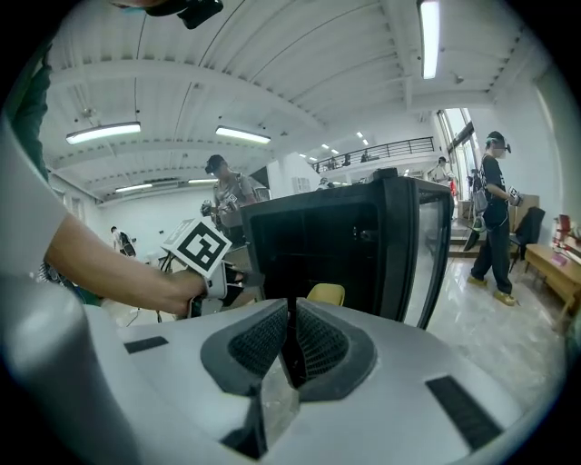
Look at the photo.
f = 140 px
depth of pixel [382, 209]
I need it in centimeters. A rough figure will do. Roughly 19 centimetres from the viewpoint.
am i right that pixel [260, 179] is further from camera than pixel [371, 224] Yes.
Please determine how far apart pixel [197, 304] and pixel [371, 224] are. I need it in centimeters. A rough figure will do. Roughly 34 centimetres.
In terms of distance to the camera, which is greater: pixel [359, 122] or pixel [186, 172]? That would be pixel [186, 172].
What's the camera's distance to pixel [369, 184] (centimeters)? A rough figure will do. Pixel [369, 184] sits about 21 centimetres away.
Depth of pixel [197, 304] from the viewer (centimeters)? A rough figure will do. Pixel [197, 304] sits about 17 centimetres away.
